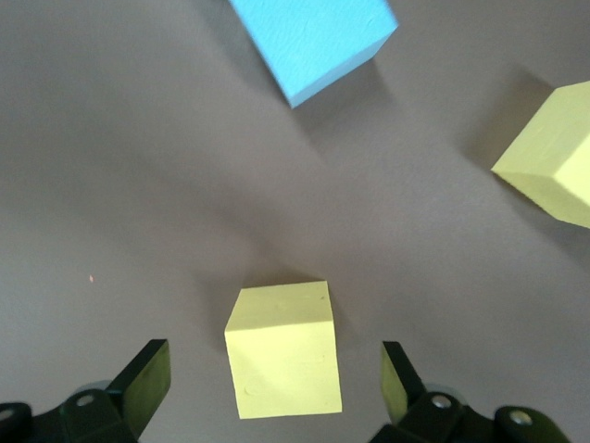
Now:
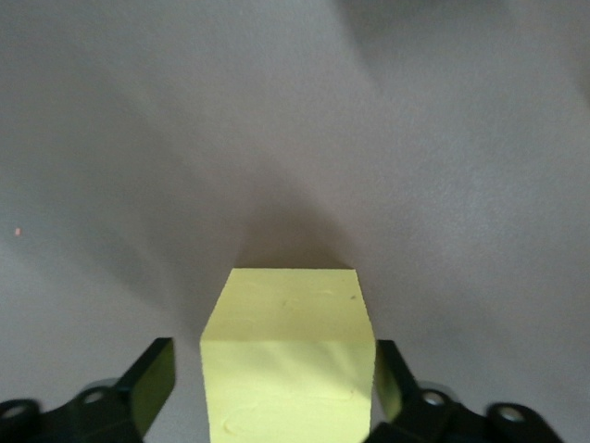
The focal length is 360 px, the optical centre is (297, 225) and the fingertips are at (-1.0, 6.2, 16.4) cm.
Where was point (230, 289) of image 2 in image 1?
[240, 301]
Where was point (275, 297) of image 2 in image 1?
[271, 303]
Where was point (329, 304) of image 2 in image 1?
[306, 304]
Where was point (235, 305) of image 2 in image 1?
[245, 310]
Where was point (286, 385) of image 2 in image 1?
[282, 356]
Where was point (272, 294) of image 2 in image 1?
[269, 301]
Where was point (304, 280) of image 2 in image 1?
[290, 291]
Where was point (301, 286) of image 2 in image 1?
[288, 296]
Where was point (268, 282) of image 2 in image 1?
[265, 295]
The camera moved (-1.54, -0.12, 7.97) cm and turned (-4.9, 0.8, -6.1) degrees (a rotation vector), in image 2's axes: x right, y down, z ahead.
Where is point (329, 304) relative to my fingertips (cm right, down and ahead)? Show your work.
In image 1: (306, 304)
Lens distortion: small
With the camera's turn undone = (306, 304) rotated by (4.9, -0.8, 6.1) degrees = (294, 273)
Parallax in x = 294 - 329 = -35 px
Pixels from centre = 294 - 297 = -3 px
Depth = (focal length * move right - pixels from centre * move ahead) / parallax = (360 * (-1.54) - (-3) * 7.97) / (-35) = (-554.4 - (-23.91)) / (-35) = -530.49 / (-35) = 15.2 cm
Right of the camera = (x - centre x) * depth / focal length = (329 - 297) * 15.2 / 360 = 1.4 cm
Down from the camera = (y - centre y) * depth / focal length = (304 - 225) * 15.2 / 360 = 3.3 cm
From the fingertips = (right, down, depth) - fingertips = (1.4, 3.3, 15.2) - (-1.0, 6.2, 16.4) = (2.4, -2.9, -1.2) cm
Would closing now pinch that exact spot? no
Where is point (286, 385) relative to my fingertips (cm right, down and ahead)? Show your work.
In image 1: (282, 356)
Lens distortion: small
With the camera's turn undone = (282, 356) rotated by (4.9, -0.8, 6.1) degrees = (266, 320)
Parallax in y = 320 - 385 = -65 px
Pixels from centre = 320 - 225 = 95 px
Depth = (focal length * move down - pixels from centre * move ahead) / parallax = (360 * (-0.12) - 95 * 7.97) / (-65) = (-43.2 - 757.15) / (-65) = -800.35 / (-65) = 12.3 cm
Right of the camera = (x - centre x) * depth / focal length = (286 - 297) * 12.3 / 360 = -0.4 cm
Down from the camera = (y - centre y) * depth / focal length = (385 - 225) * 12.3 / 360 = 5.5 cm
From the fingertips = (right, down, depth) - fingertips = (-0.4, 5.5, 12.3) - (-1.0, 6.2, 16.4) = (0.6, -0.7, -4.1) cm
Would closing now pinch that exact spot? maybe
